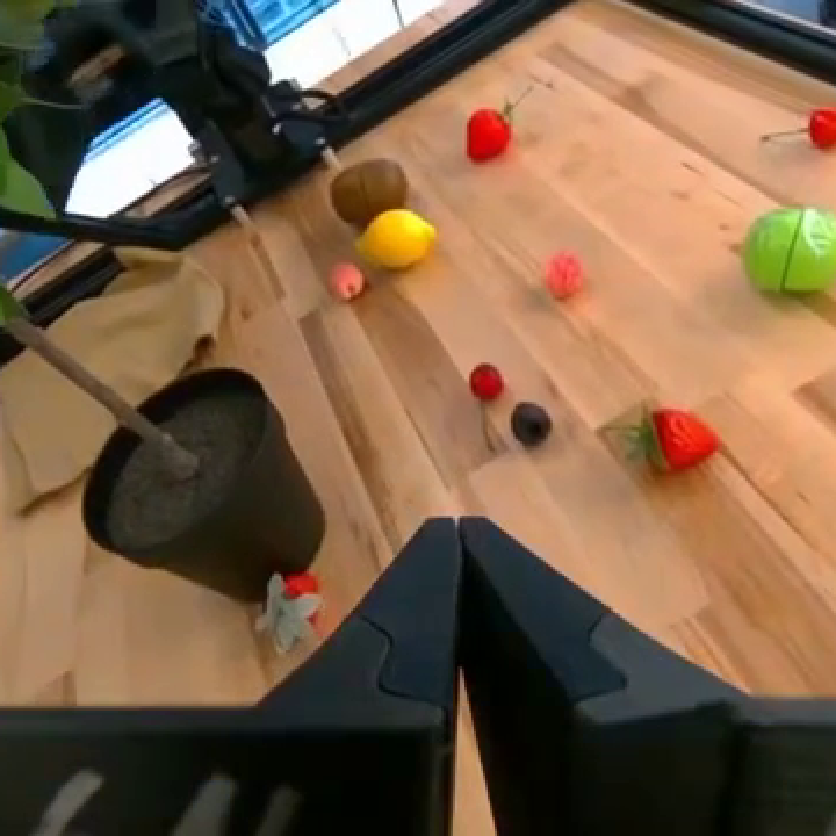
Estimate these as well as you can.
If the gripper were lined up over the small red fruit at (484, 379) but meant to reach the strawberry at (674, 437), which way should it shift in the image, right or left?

right

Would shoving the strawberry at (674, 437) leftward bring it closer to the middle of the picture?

yes

